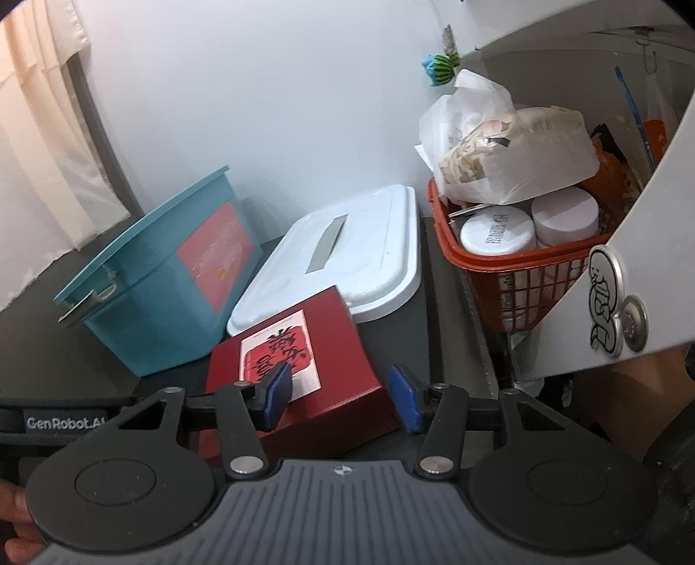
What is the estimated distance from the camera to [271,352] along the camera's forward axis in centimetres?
17.1

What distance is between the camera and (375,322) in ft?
0.808

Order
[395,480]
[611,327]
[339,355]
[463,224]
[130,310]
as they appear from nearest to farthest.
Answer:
[395,480]
[611,327]
[339,355]
[463,224]
[130,310]

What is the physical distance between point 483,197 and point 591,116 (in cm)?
23.5

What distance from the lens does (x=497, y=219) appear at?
192 mm

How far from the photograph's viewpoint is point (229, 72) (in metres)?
0.383

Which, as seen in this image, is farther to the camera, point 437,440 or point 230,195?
point 230,195

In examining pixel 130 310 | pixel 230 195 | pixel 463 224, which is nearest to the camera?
pixel 463 224

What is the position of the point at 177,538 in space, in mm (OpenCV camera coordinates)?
(-26, 38, 34)

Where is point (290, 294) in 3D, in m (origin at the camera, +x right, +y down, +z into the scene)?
(-0.050, -0.001, 0.297)

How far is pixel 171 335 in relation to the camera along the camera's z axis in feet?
0.942

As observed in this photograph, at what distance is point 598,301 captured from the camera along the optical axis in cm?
8.8

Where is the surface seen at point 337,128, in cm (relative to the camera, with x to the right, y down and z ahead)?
(-1.0, -23.7, 41.6)

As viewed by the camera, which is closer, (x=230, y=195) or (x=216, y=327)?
(x=216, y=327)

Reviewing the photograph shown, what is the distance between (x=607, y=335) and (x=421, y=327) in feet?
0.474

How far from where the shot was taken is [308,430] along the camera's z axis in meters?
0.129

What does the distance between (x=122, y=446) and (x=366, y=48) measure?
0.465 m

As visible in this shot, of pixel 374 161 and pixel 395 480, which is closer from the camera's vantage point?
pixel 395 480

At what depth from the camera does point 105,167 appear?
18.88 inches

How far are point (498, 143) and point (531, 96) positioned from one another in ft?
0.705

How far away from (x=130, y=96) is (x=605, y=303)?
699 mm

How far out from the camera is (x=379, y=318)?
9.72 inches
